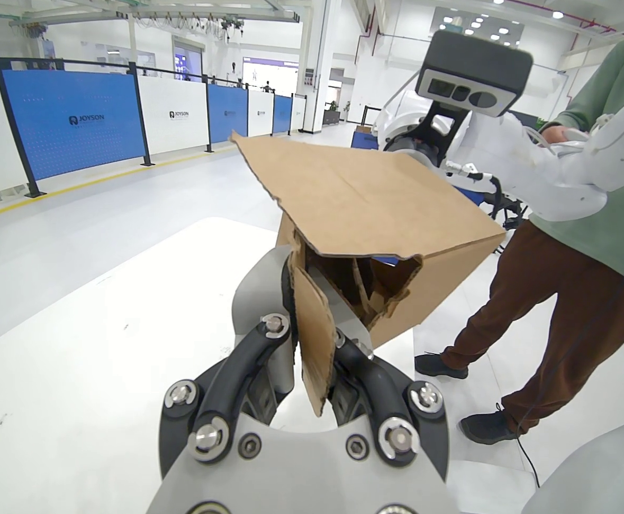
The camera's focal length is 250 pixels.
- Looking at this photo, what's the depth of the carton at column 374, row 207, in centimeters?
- 10.4 cm
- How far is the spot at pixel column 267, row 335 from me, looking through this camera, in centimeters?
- 8.7 cm
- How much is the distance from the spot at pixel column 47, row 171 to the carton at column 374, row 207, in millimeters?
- 3243 mm
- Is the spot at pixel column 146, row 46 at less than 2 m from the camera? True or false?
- false
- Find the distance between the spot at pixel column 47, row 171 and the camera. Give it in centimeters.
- 210.3 cm
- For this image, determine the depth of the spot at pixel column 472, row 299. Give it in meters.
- 1.783 m
